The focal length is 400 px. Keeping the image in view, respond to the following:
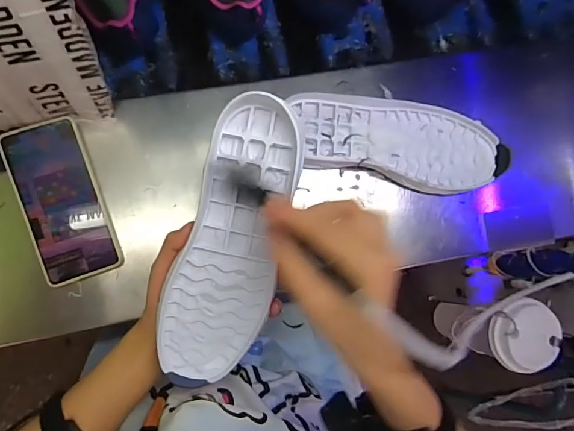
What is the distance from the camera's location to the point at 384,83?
509mm

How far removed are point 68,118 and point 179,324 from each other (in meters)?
0.245

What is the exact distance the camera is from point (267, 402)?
44.3 cm

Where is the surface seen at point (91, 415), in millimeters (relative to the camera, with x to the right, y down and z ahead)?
(-169, 173, 315)

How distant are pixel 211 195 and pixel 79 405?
219mm

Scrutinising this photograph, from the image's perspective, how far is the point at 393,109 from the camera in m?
0.489

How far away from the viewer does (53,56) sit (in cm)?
31.2

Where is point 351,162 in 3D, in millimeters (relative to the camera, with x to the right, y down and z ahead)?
(69, -58, 461)

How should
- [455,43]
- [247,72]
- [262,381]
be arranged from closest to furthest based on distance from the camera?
1. [262,381]
2. [247,72]
3. [455,43]

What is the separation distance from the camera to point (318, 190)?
1.517 feet

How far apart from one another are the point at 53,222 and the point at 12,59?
0.158 m

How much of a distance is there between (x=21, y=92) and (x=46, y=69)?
45 millimetres

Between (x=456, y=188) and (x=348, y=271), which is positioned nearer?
(x=348, y=271)

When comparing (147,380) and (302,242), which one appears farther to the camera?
(147,380)

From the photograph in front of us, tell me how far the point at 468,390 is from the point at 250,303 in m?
0.990

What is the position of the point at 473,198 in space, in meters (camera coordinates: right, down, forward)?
(0.214, -0.019, 0.501)

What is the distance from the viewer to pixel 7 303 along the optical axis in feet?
2.131

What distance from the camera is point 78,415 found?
1.032 ft

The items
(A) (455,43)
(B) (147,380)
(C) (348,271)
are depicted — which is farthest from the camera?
(A) (455,43)

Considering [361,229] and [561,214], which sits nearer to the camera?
[361,229]

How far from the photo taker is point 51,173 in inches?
15.20

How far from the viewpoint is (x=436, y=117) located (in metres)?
0.498

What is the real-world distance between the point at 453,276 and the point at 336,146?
30.0 centimetres
